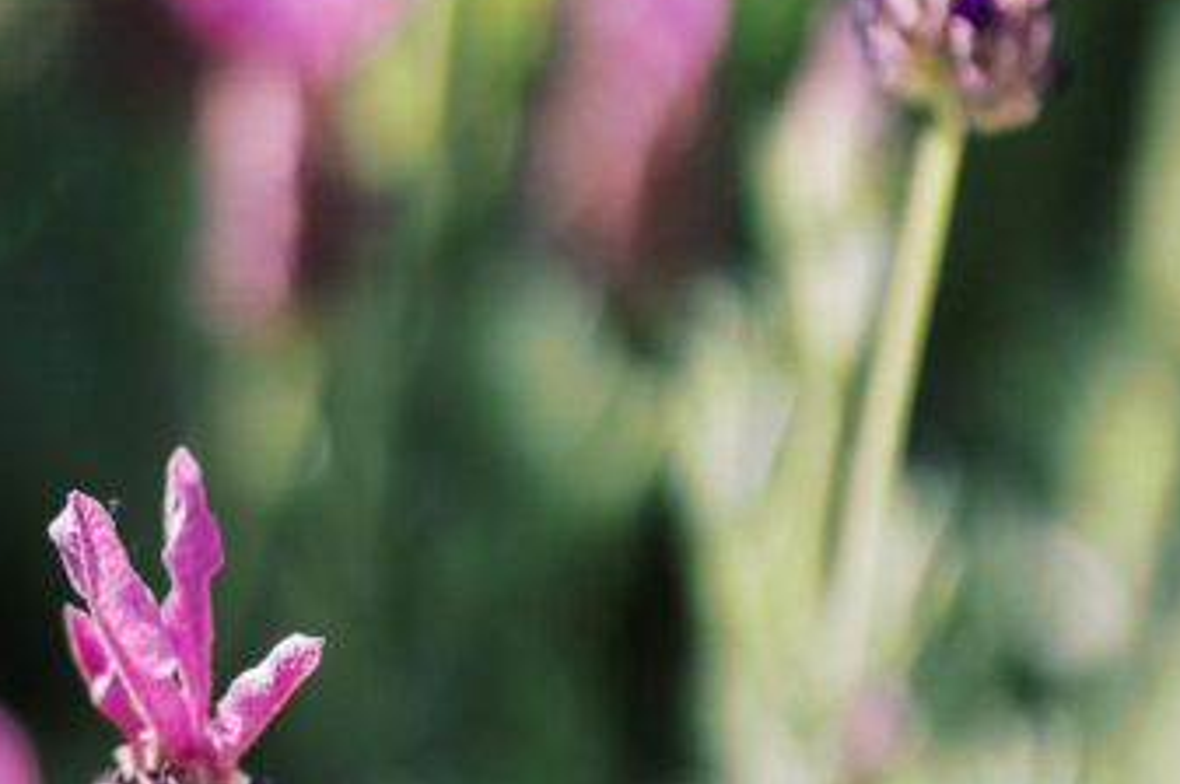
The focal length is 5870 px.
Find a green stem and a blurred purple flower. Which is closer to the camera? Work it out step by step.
Green stem: at (894, 393), depth ≈ 45.6 cm
Blurred purple flower: at (635, 75), depth ≈ 61.4 cm
Depths: 45.6 < 61.4
Answer: green stem
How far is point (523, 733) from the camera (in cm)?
64.2
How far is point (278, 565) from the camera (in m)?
0.65
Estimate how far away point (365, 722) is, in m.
0.65
